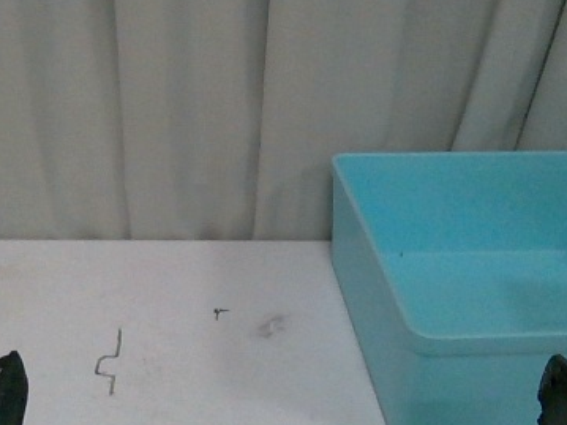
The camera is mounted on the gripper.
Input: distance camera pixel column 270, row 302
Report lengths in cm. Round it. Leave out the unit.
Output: 52
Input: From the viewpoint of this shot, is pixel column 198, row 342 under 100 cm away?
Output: yep
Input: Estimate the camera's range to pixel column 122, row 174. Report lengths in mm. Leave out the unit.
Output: 549
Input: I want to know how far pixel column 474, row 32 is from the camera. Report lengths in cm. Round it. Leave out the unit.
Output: 52
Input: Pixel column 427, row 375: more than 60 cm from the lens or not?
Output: nope
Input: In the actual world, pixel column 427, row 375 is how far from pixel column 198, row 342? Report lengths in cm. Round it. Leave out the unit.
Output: 18
